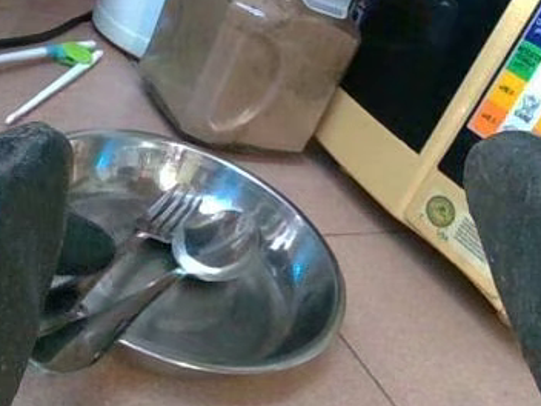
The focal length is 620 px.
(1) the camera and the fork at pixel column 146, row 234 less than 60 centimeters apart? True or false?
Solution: True.
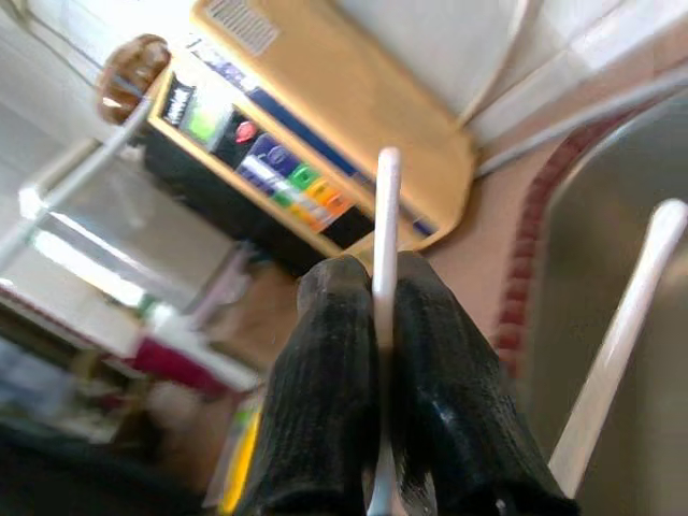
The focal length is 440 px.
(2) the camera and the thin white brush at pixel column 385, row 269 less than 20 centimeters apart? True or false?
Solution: True.
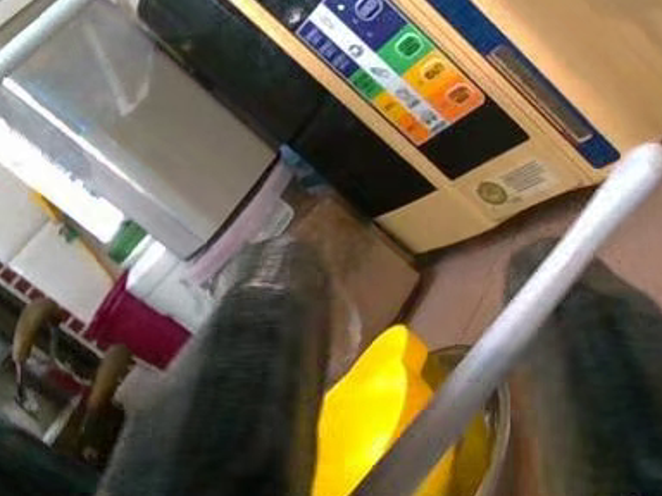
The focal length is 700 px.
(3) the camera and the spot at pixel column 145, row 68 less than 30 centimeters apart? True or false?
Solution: False.
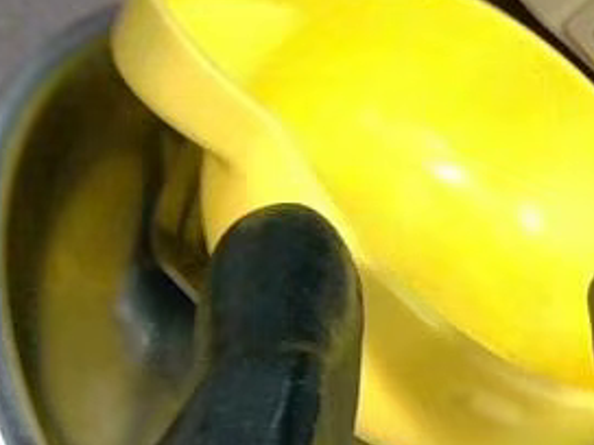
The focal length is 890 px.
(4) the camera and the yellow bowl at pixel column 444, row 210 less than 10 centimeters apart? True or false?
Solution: False.
